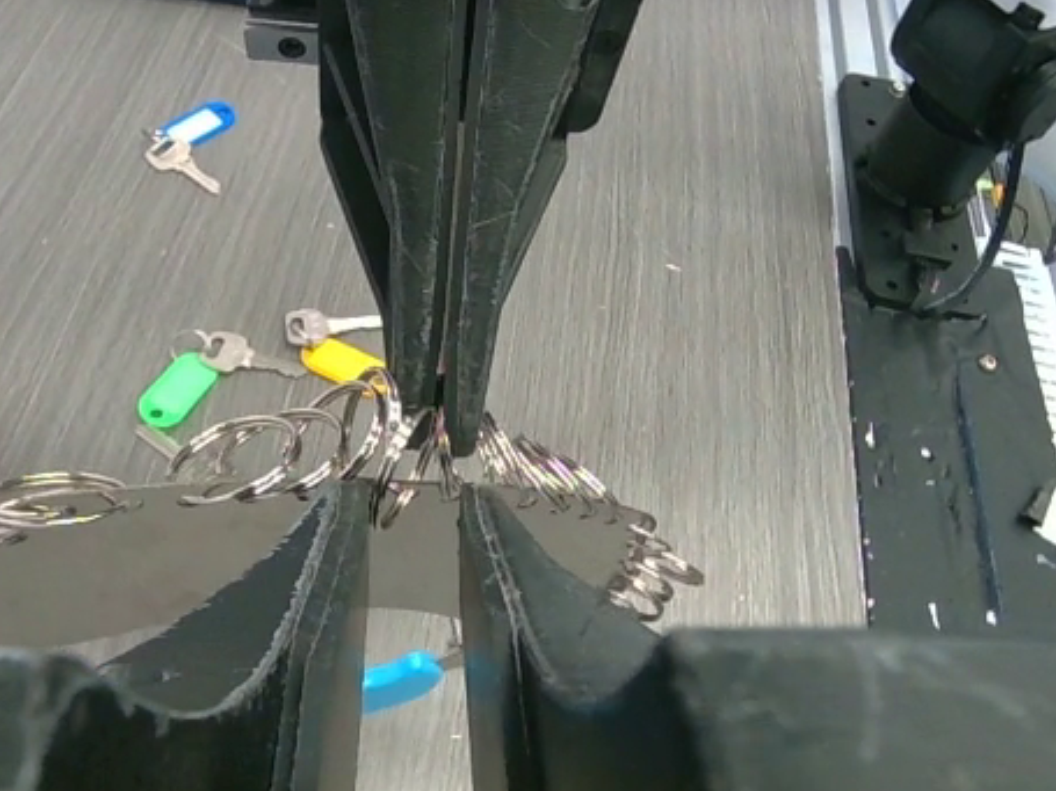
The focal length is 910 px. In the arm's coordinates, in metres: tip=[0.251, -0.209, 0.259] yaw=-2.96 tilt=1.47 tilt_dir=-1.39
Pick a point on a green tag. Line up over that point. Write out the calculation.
Green tag: pixel (184, 383)
Where the gripper would land: (408, 529)
Offset right in the picture ≈ -0.100 m
Offset up in the picture ≈ 0.181 m
Picture right, in the arm's axes = (cos(yaw), sin(yaw)) = (cos(-2.96), sin(-2.96)) = (-0.984, -0.181)
Picture up, in the arm's axes = (-sin(yaw), cos(yaw)) = (0.181, -0.984)
Move = offset right × picture right + offset up × picture up = -0.100 × (-0.984, -0.181) + 0.181 × (0.181, -0.984) = (0.131, -0.160) m
Goal = tip + move = (0.251, -0.209) + (0.131, -0.160) = (0.382, -0.369) m
Length of the move = √(0.131² + (-0.160)²) = 0.207 m
Already lined up (within 0.02 m)? 0.207 ≥ 0.02, so no
